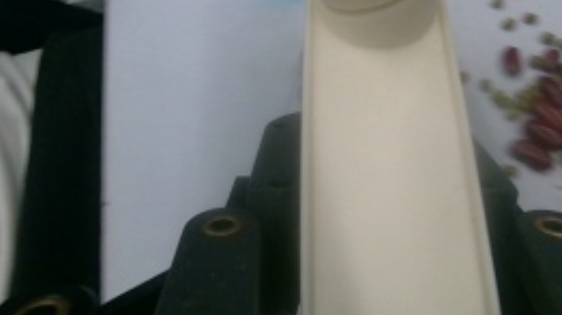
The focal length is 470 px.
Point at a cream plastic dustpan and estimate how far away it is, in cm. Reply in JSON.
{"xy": [400, 305], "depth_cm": 6.8}
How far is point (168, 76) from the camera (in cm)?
19.6
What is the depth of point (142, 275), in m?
0.153
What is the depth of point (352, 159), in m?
0.081
